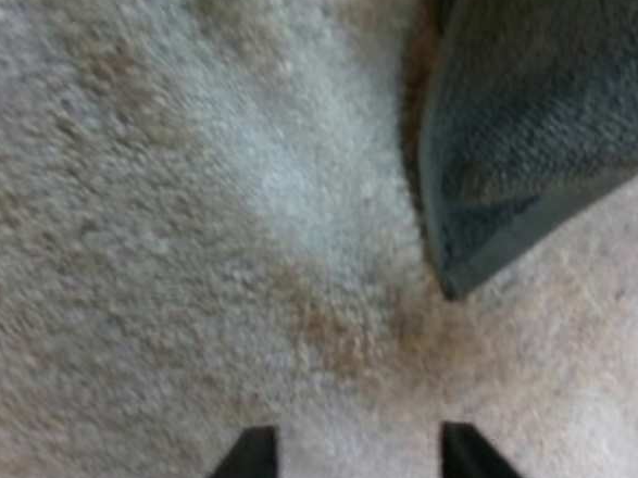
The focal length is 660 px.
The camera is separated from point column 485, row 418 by 22.1 centimeters.
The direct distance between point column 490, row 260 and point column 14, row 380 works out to 13.3 centimeters.
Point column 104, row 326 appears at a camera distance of 16.6 centimeters.
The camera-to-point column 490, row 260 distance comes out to 19.8 centimeters.
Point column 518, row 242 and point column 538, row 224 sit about 0.8 centimeters from each other.
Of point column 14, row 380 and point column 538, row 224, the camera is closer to point column 14, row 380.
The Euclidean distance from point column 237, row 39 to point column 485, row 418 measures 14.5 centimeters.
